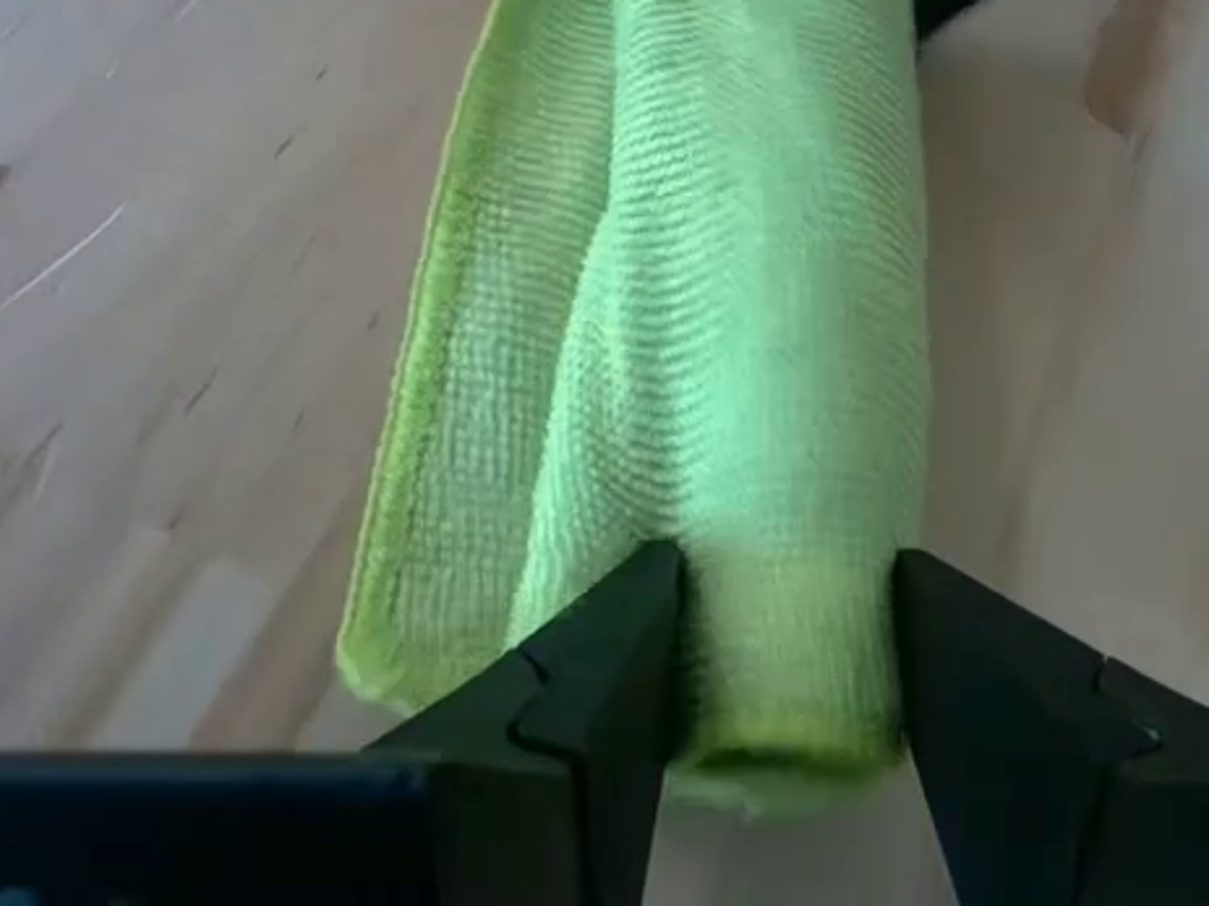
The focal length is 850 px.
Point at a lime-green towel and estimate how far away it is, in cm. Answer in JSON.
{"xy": [664, 374], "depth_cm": 10.8}
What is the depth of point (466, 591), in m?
0.103
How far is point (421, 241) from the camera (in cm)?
11.2
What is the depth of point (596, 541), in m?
0.103
